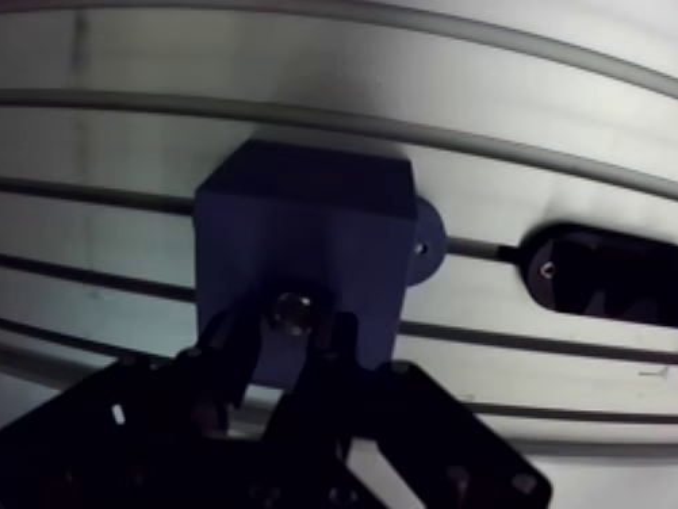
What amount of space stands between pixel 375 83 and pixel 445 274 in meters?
0.098

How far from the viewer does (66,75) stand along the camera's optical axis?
0.220 m

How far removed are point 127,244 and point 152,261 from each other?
0.016m

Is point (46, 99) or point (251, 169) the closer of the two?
point (251, 169)

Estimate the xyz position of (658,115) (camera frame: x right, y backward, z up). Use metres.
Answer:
(0.148, -0.203, 0.067)

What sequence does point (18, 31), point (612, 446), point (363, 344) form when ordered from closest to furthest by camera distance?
point (363, 344) → point (18, 31) → point (612, 446)

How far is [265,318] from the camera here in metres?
0.185

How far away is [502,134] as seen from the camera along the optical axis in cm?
21.7

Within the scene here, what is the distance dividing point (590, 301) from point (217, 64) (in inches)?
7.74

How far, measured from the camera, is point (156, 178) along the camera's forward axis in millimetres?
240

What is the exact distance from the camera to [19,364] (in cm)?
30.1

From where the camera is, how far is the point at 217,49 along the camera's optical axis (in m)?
0.212

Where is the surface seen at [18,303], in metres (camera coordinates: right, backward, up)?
(-0.206, -0.285, -0.030)

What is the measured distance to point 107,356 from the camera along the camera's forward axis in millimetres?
295

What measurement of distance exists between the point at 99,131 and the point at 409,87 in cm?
15.0

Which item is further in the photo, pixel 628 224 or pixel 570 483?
pixel 570 483

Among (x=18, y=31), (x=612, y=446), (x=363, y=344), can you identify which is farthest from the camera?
(x=612, y=446)

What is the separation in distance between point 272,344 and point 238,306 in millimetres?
19

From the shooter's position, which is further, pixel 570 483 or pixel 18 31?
pixel 570 483

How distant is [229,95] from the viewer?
0.220 m

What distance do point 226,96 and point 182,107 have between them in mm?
26

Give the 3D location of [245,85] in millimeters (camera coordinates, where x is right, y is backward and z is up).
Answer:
(-42, -218, 74)

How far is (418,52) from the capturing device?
206 mm
